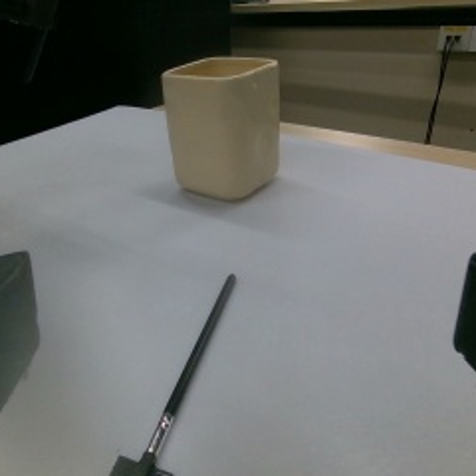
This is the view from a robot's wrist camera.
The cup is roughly 10 centimetres across.
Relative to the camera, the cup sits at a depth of 33 centimetres.
